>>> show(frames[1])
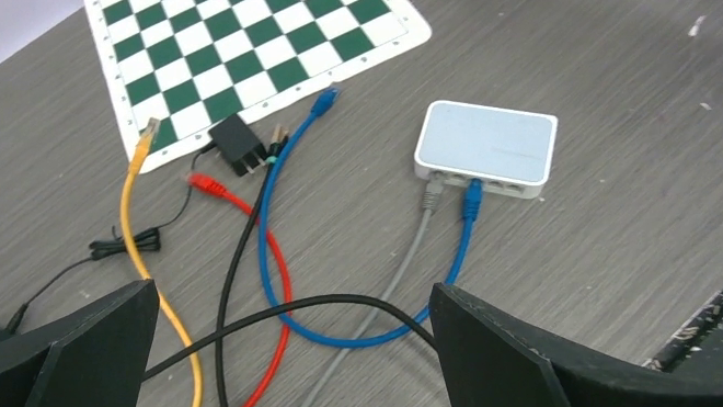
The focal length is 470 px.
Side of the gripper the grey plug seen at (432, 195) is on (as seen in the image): right
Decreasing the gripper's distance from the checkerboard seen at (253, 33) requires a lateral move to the left.
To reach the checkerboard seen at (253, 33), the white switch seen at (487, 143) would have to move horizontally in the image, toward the left.
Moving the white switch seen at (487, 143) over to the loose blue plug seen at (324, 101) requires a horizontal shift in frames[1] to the left.
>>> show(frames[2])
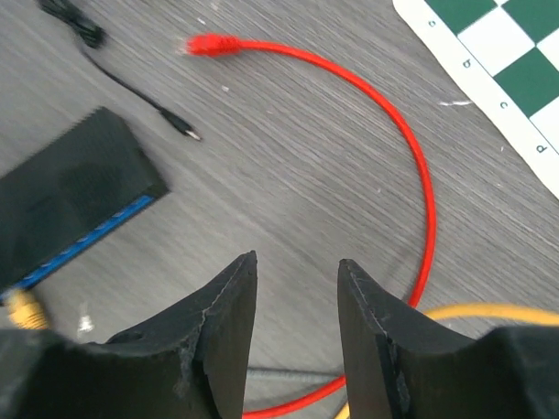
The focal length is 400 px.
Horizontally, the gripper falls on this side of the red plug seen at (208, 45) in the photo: right
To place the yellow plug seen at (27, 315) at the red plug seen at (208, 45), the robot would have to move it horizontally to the right in the image.
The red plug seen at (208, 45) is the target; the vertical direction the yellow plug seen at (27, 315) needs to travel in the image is up.
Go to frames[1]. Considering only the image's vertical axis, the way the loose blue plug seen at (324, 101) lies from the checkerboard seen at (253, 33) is down.
